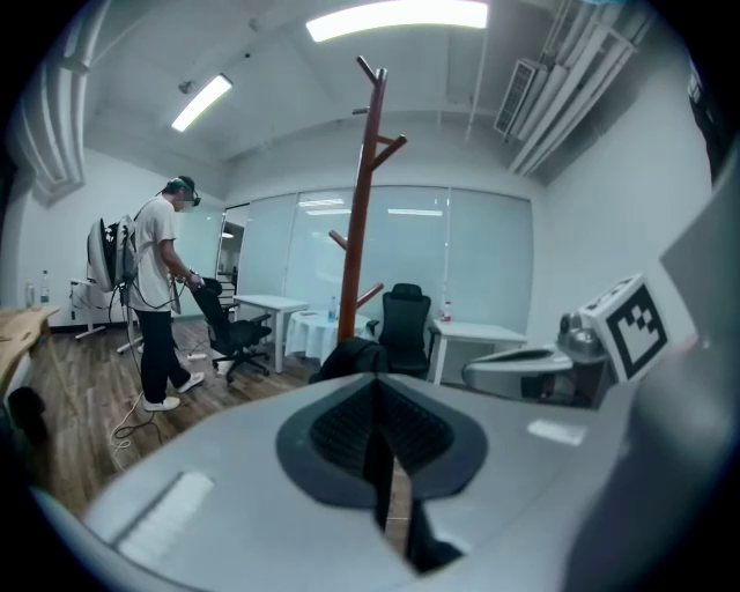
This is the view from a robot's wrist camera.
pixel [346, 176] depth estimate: 2.26 meters
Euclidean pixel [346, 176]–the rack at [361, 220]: 2.49 meters
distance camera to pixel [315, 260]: 2.34 meters
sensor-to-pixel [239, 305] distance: 1.92 meters
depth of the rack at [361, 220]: 0.32 meters
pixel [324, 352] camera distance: 1.34 meters
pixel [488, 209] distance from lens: 1.86 meters
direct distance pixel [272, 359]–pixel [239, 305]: 0.80 meters
